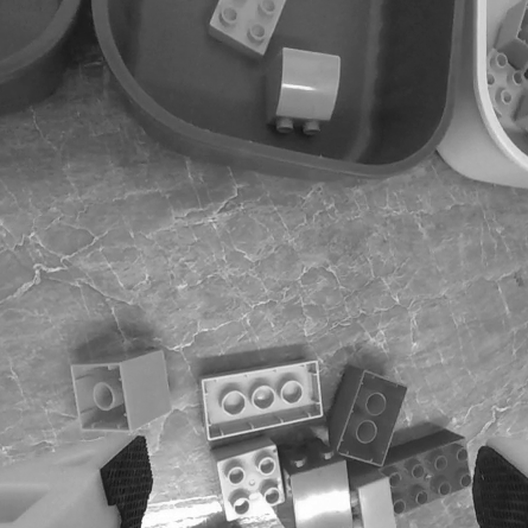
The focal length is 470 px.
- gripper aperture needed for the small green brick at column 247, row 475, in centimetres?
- 3 centimetres
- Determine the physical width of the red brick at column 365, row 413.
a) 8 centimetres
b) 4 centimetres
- b
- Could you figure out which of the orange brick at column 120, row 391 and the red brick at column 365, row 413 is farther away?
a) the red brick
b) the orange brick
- a
